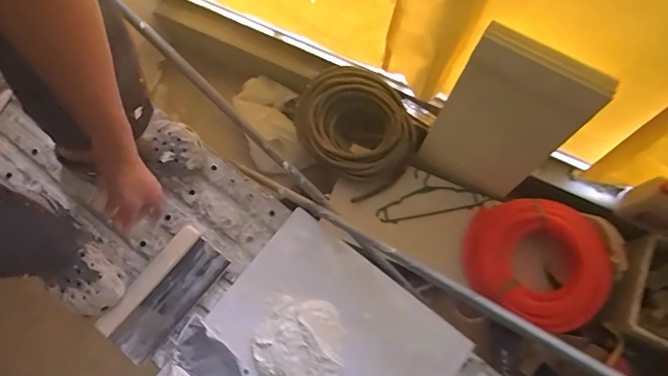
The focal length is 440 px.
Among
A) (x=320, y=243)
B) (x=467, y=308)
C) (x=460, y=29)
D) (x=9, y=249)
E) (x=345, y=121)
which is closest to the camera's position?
(x=9, y=249)

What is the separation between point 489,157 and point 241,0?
1.017m

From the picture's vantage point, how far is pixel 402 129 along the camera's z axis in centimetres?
154.1

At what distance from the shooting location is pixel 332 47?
5.163ft

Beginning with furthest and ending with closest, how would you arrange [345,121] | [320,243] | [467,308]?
[345,121], [467,308], [320,243]

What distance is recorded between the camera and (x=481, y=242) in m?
1.459

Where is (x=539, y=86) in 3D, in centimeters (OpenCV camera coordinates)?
(52.7, -26.1, 113.8)

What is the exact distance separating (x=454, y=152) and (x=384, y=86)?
338mm

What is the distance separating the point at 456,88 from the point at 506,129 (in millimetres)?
196

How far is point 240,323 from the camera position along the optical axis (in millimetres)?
821

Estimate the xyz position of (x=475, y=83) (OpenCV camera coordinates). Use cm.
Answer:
(41.5, -30.6, 130.0)

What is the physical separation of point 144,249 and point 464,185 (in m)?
1.126

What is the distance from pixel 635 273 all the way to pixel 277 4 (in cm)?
148.3

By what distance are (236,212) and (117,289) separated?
10.07 inches

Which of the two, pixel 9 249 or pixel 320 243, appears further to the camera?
pixel 320 243

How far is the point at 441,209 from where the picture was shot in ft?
5.026

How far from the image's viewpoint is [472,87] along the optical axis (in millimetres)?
1320

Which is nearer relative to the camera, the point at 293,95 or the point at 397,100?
the point at 397,100

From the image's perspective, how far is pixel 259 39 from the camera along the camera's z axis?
66.57 inches

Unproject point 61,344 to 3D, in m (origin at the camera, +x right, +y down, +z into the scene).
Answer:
(-1.005, 0.575, 1.632)

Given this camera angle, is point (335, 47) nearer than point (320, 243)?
No

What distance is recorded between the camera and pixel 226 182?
0.917m

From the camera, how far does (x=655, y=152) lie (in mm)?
1256
